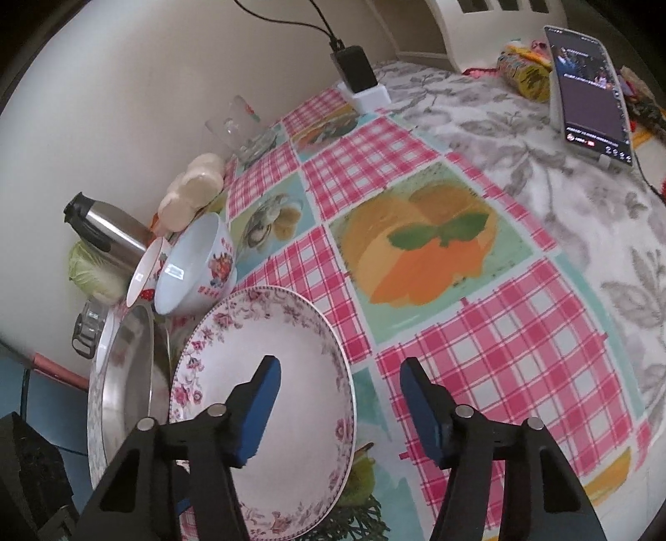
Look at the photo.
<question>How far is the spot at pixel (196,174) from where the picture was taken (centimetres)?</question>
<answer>35.0 cm.</answer>
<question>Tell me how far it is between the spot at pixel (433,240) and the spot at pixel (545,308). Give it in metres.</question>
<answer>That's roughly 0.084 m.</answer>
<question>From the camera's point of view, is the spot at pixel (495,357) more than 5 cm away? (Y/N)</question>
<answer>Y</answer>
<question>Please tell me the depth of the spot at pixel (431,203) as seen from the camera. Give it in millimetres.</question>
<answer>Close to 170 mm.</answer>
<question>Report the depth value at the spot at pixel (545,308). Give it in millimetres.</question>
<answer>Its depth is about 104 mm.</answer>
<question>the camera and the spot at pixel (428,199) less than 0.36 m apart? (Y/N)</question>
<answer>Y</answer>
